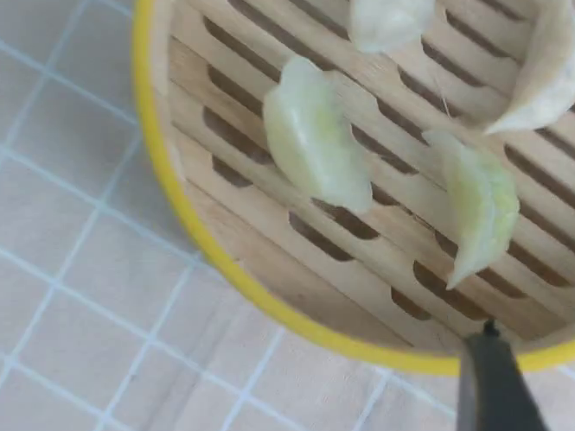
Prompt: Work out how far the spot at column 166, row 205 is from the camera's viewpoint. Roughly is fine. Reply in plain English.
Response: 331 mm from the camera.

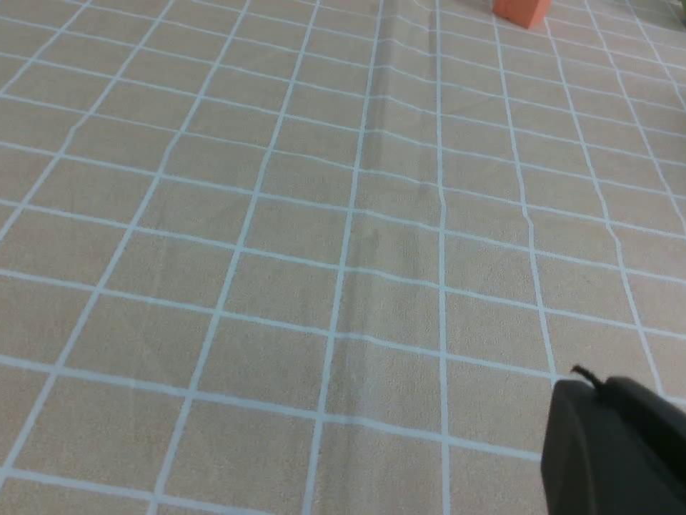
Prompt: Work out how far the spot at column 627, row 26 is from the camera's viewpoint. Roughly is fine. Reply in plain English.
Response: 578 mm from the camera.

